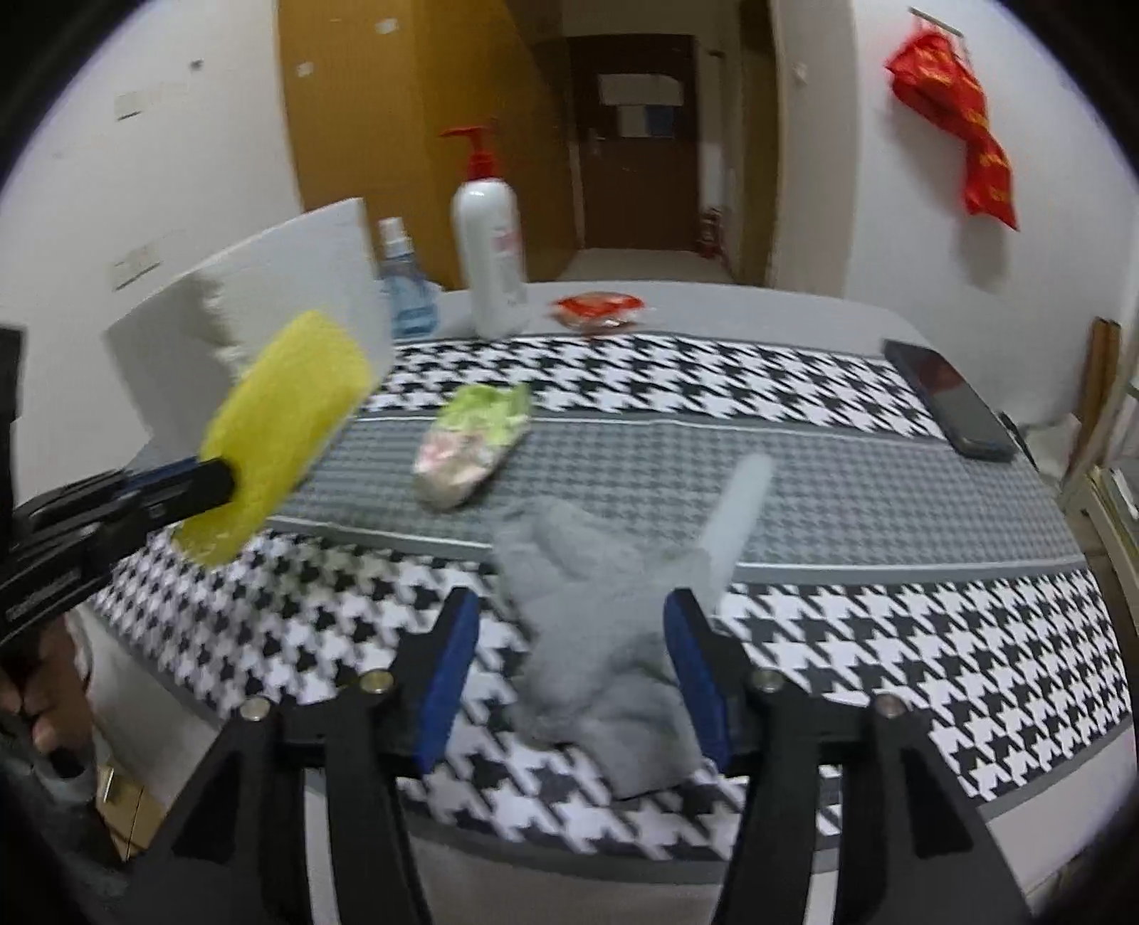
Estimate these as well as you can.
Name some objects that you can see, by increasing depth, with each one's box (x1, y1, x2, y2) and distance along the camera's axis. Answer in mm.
1. gray cloth: [493, 497, 716, 799]; 135 mm
2. white pump bottle: [443, 127, 530, 340]; 307 mm
3. red snack packet: [555, 292, 646, 332]; 358 mm
4. clear blue spray bottle: [379, 217, 439, 341]; 404 mm
5. red fire extinguisher: [696, 208, 723, 259]; 3057 mm

